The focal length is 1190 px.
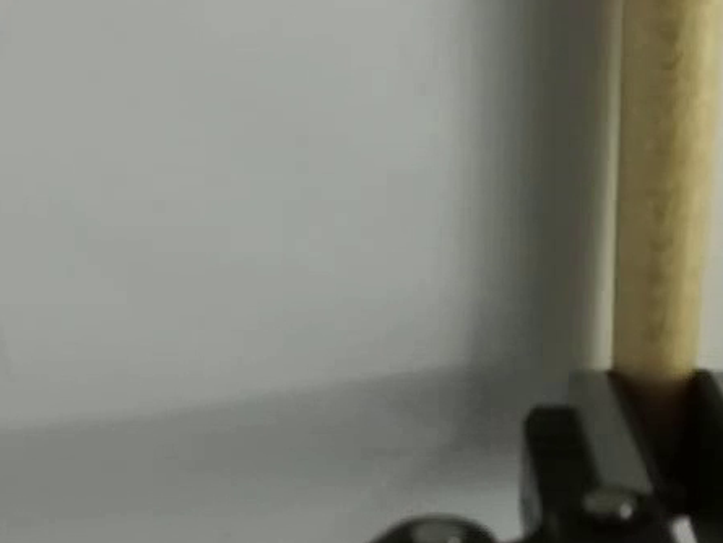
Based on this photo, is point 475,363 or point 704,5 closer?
point 704,5

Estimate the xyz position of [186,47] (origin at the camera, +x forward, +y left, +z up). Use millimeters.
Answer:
(150, 21, 28)

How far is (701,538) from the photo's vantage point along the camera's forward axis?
6.12 inches

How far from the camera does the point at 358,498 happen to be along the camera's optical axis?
6.52 inches

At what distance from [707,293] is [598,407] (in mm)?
29

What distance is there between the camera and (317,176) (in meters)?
0.16

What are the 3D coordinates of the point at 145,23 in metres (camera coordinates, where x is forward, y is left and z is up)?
(0.149, 0.026, 0.030)

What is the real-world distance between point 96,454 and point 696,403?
8.1 centimetres

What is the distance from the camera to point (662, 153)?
0.15 metres

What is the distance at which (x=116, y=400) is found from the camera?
156mm

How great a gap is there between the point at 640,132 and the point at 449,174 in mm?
26

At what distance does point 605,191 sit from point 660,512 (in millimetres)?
55

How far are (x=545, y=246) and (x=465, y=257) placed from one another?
0.01m

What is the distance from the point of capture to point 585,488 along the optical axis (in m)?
0.14

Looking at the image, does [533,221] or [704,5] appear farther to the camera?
[533,221]

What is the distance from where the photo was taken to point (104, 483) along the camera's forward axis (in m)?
0.16

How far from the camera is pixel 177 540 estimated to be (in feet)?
0.53

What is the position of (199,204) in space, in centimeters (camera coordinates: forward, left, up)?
(15.4, 2.1, 0.9)

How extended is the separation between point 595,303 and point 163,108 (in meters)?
0.07

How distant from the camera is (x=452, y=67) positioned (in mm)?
158
